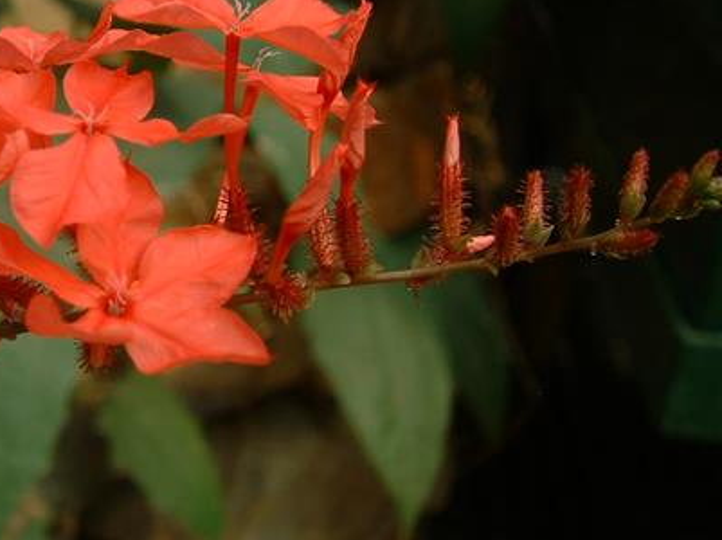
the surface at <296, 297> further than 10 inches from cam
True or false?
false

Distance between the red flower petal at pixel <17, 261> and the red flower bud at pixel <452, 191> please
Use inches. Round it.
2 inches

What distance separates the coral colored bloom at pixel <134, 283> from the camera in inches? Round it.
8 inches

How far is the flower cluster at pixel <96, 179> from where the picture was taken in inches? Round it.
8 inches

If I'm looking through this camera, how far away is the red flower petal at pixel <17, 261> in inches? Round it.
7 inches

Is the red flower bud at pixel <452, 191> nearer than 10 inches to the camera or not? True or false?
true

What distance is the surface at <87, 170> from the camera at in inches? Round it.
8 inches

